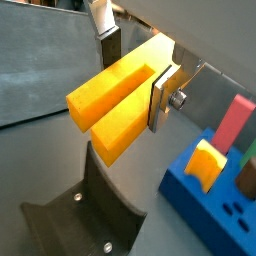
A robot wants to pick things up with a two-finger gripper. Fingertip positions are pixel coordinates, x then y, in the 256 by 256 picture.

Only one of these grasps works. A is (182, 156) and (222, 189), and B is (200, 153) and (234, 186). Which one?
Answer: A

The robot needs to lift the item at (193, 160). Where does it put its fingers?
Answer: [[184, 148], [225, 191]]

